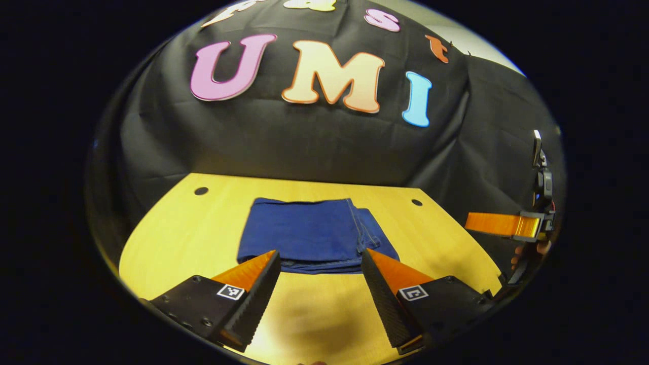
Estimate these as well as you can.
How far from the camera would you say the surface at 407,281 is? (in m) The camera is separated from the surface at 407,281 by 0.081 m.
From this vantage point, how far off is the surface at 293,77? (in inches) The surface at 293,77 has a depth from the camera of 18.2 in.
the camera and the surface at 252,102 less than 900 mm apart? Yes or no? yes
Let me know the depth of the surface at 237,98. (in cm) The z-distance from the camera to the surface at 237,98 is 46.1 cm.
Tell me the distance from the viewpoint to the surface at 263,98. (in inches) The z-distance from the camera to the surface at 263,98 is 19.2 in.
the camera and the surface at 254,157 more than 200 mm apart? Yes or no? yes
